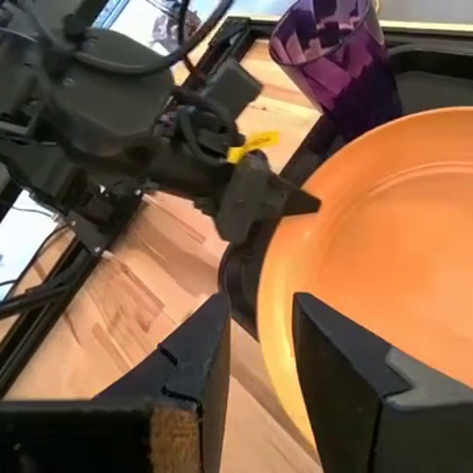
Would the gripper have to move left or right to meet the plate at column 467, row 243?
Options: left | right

right

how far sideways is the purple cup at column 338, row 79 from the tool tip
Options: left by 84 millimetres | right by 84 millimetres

right by 84 millimetres

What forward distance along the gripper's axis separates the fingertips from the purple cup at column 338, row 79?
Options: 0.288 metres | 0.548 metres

0.288 metres

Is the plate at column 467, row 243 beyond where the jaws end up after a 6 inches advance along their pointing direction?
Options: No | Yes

Yes

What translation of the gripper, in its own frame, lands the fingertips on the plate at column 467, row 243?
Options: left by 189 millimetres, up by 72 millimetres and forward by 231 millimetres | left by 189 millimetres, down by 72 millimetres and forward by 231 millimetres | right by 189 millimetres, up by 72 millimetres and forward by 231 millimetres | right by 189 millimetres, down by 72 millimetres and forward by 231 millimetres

right by 189 millimetres, down by 72 millimetres and forward by 231 millimetres

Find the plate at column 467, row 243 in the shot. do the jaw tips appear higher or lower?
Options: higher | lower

lower

